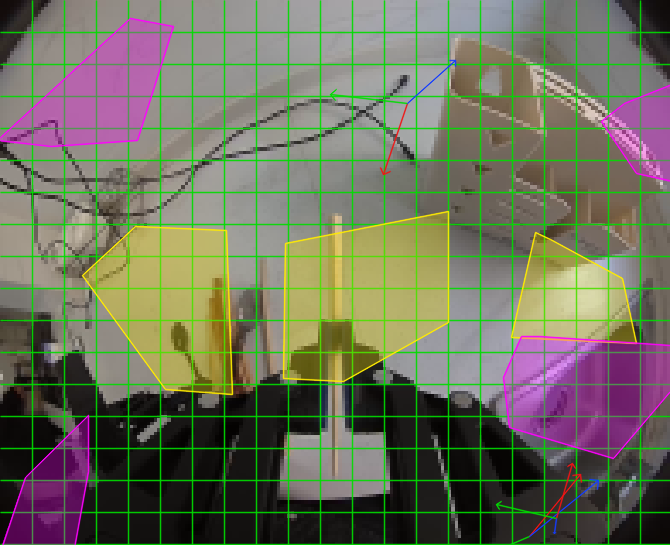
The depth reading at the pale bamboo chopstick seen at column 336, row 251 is 0.120 metres.
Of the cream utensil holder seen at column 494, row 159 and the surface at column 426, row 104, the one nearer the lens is the cream utensil holder seen at column 494, row 159.
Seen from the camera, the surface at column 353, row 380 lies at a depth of 0.080 metres.
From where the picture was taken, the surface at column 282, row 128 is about 0.322 metres away.
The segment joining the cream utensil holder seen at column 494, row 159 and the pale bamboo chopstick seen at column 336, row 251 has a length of 0.117 metres.
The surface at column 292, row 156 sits 0.309 metres from the camera.
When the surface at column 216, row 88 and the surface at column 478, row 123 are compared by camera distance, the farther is the surface at column 216, row 88.
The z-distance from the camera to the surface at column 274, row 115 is 0.327 metres.
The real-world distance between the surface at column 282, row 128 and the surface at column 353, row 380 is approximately 0.344 metres.
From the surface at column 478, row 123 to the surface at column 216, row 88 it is 0.347 metres.
